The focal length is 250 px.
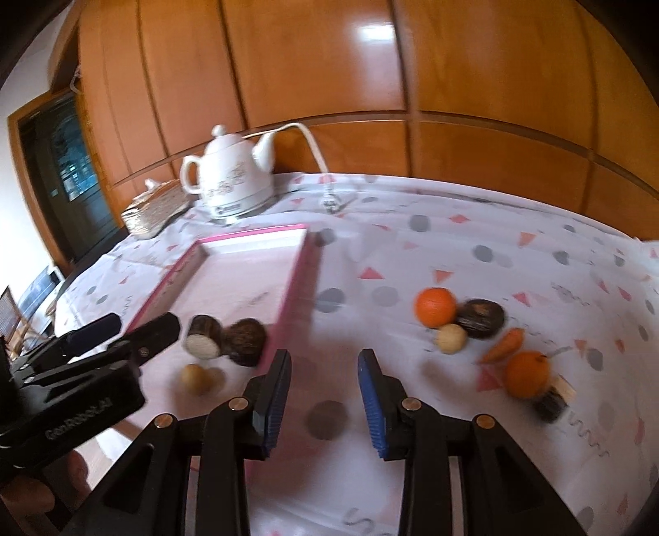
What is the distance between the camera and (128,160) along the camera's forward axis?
2.449 ft

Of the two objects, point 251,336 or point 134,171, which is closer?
point 251,336

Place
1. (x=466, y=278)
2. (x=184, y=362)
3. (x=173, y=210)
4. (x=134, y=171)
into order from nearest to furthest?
(x=184, y=362)
(x=466, y=278)
(x=173, y=210)
(x=134, y=171)

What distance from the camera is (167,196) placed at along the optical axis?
0.541 metres

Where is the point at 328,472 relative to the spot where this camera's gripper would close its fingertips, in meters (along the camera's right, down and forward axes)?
(0.002, 0.082, 0.002)

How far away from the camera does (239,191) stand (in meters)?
0.426

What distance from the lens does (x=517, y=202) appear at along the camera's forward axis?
1.117ft

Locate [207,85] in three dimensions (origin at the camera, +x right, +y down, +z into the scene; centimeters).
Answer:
(-29.5, -51.3, 44.0)

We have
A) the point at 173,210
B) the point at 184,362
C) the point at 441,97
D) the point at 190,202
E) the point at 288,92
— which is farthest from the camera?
the point at 190,202

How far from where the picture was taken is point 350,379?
18.3 centimetres

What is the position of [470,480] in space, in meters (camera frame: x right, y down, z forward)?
(0.042, 0.056, 0.048)

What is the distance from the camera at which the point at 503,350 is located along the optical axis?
0.550 feet

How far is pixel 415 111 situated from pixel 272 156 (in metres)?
0.285

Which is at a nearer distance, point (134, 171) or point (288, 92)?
point (288, 92)

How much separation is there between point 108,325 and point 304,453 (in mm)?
175

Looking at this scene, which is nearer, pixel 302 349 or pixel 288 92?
pixel 302 349

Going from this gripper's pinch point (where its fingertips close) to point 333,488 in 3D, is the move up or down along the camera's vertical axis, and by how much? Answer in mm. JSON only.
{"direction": "down", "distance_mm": 89}

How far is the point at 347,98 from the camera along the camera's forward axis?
0.381 meters

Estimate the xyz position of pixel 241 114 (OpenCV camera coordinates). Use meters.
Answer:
(-0.197, -0.415, 0.480)

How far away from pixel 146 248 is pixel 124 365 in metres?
0.546

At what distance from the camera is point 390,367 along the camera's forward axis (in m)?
0.186

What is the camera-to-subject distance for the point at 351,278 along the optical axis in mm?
272

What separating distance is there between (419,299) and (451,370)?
6.7 cm

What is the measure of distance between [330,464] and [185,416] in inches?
4.84

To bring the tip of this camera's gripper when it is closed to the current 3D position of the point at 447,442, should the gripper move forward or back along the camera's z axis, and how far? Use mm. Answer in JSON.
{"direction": "back", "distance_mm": 67}

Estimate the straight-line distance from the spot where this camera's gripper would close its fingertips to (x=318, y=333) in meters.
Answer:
0.092

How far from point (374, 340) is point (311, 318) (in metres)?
0.063
